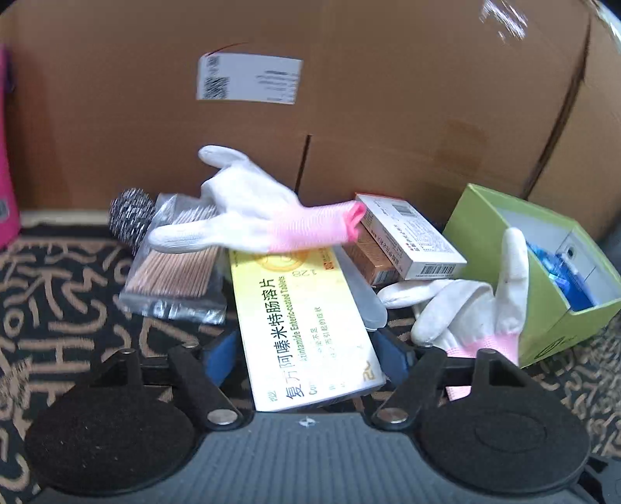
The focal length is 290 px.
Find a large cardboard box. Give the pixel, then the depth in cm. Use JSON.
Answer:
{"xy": [349, 97], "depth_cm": 21.5}

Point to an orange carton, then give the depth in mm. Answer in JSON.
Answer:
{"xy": [369, 260], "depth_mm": 228}

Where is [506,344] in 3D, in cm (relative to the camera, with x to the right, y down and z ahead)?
(15.0, 6.2, 17.6)

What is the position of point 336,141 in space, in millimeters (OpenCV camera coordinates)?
(24, -110, 243)

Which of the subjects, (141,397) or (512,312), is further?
(512,312)

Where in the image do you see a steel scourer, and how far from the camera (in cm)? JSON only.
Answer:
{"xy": [130, 217], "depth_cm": 18.8}

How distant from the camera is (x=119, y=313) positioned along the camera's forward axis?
0.528 feet

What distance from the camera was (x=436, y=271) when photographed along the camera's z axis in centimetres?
21.6

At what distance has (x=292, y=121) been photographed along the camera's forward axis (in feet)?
0.732

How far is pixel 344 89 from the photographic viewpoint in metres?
0.209

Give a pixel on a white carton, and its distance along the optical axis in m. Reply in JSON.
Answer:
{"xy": [415, 240], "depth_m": 0.227}

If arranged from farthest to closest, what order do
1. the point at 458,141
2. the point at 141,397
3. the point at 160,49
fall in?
1. the point at 458,141
2. the point at 160,49
3. the point at 141,397

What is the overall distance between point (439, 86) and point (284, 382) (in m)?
0.273

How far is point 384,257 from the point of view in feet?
0.756

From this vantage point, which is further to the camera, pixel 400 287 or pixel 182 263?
pixel 400 287

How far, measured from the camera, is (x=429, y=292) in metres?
0.211

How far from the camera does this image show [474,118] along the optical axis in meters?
0.242

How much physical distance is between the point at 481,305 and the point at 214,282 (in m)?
0.193

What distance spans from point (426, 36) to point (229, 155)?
0.663 feet

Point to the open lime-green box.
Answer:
(501, 229)

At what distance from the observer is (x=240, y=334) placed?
0.130 metres

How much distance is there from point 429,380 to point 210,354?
0.256ft

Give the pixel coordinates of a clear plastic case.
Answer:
(365, 295)
